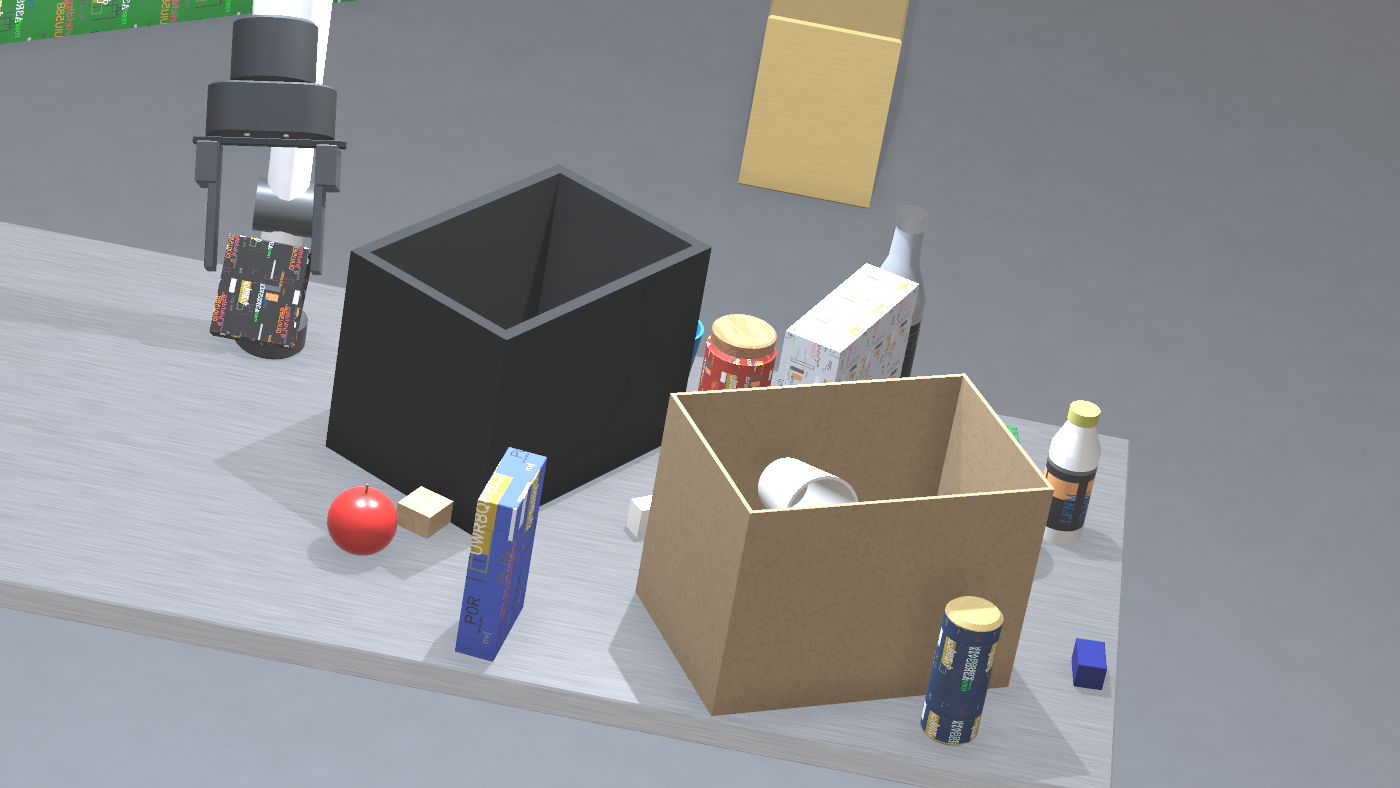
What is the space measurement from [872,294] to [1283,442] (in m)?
2.134

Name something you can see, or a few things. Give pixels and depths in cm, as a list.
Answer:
- block (424, 512): 400.7 cm

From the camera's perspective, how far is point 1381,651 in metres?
5.721

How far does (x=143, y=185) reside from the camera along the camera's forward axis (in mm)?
6288

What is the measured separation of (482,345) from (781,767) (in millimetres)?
1465

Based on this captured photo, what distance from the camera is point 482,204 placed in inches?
162.59

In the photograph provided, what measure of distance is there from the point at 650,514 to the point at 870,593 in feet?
0.791

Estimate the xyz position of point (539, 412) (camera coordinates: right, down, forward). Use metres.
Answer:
(-0.152, 0.018, 4.015)

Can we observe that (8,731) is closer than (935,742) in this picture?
No

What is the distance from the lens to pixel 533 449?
13.243 ft

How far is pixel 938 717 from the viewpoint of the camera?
151.19 inches

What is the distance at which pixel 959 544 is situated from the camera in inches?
150.94

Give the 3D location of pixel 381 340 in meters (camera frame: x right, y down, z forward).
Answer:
(-0.302, -0.051, 4.025)

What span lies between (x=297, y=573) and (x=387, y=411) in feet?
0.677

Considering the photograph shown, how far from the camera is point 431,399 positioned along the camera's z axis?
400.6 cm

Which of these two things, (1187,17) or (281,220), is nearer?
(281,220)

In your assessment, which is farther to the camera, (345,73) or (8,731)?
(345,73)

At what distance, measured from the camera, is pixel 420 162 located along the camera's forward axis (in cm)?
648.2
